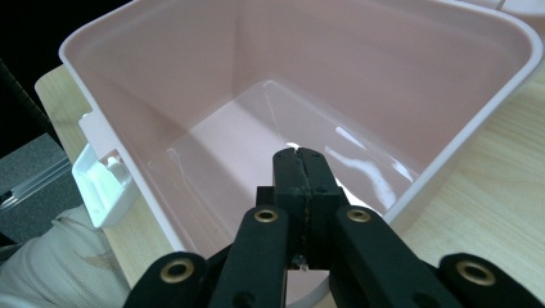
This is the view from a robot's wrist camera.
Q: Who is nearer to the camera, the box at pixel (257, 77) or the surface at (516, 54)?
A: The surface at (516, 54).
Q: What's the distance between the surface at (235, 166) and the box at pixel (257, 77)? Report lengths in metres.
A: 0.108 m.
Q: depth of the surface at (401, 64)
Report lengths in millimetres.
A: 177 mm.
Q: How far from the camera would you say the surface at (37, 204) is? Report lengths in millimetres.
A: 1137 mm.
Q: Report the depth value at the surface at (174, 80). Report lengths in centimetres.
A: 24.2 cm.
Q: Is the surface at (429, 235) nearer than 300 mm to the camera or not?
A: Yes.
